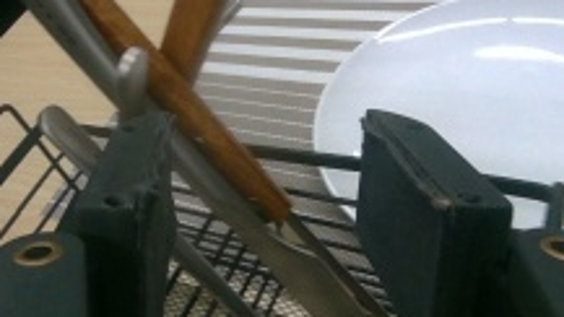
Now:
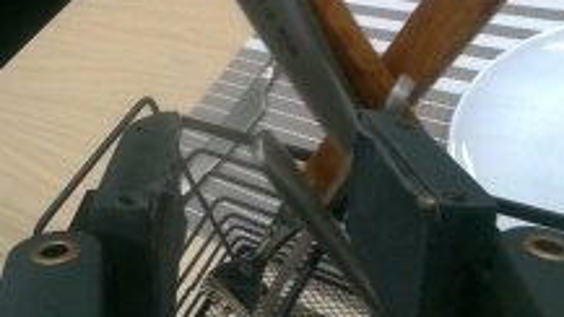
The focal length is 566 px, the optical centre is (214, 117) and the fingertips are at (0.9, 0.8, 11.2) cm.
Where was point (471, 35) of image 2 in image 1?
[216, 15]
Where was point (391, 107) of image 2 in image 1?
[118, 82]
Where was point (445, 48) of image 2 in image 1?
[197, 28]
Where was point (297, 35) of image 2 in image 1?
[72, 28]
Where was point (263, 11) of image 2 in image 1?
[44, 13]
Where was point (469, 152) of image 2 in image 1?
[329, 134]
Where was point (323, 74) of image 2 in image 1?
[98, 58]
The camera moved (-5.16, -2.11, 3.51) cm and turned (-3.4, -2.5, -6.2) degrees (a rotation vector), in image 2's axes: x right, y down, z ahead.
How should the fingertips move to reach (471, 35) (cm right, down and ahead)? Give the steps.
In image 1: (216, 15)
Lens distortion: small
With the camera's turn undone = (216, 15) rotated by (3.4, 2.5, 6.2) degrees = (254, -18)
Shift in x = 254 − 471 = -217 px
Pixels from centre = 254 − 214 = 40 px
Depth = (focal length × move right − pixels from centre × move ahead) ÷ shift = (566 × (-5.16) − 40 × 3.51) ÷ (-217) = (-2920.56 − 140.4) ÷ (-217) = -3060.96 ÷ (-217) = 14.1 cm
Right of the camera = (x − centre x) × depth ÷ focal length = (471 − 214) × 14.1 ÷ 566 = 6.4 cm
Down from the camera = (y − centre y) × depth ÷ focal length = (35 − 117) × 14.1 ÷ 566 = -2.0 cm
Offset = (right, down, depth) − fingertips = (6.4, -2.0, 14.1) − (0.9, 0.8, 11.2) = (5.5, -2.8, 2.9) cm
Between the fingers? no
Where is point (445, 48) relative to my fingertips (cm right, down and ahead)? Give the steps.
In image 1: (197, 28)
Lens distortion: small
With the camera's turn undone = (197, 28) rotated by (3.4, 2.5, 6.2) degrees = (233, -7)
Shift in x = 233 − 445 = -212 px
Pixels from centre = 233 − 214 = 19 px
Depth = (focal length × move right − pixels from centre × move ahead) ÷ shift = (566 × (-5.16) − 19 × 3.51) ÷ (-212) = (-2920.56 − 66.69) ÷ (-212) = -2987.25 ÷ (-212) = 14.1 cm
Right of the camera = (x − centre x) × depth ÷ focal length = (445 − 214) × 14.1 ÷ 566 = 5.8 cm
Down from the camera = (y − centre y) × depth ÷ focal length = (48 − 117) × 14.1 ÷ 566 = -1.7 cm
Offset = (right, down, depth) − fingertips = (5.8, -1.7, 14.1) − (0.9, 0.8, 11.2) = (4.9, -2.5, 2.9) cm
Between the fingers? no
